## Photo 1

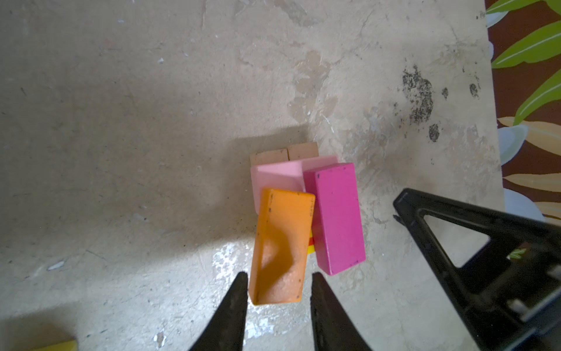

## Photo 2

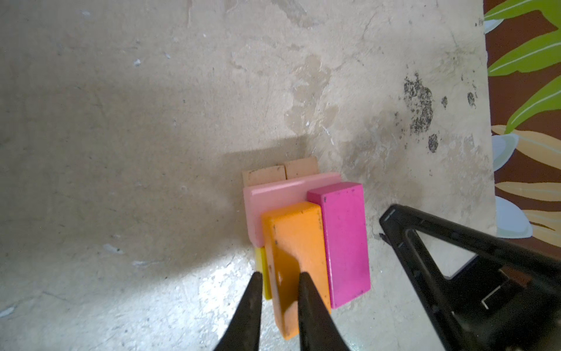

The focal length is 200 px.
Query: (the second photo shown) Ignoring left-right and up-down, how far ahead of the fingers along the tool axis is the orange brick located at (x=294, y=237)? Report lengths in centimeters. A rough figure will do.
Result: 1
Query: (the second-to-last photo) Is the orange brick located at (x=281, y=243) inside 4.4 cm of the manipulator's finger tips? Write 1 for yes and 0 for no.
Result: 1
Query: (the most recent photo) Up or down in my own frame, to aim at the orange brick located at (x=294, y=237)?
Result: up
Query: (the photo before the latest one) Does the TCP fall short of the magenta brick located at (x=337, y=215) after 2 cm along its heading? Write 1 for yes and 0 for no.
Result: 1
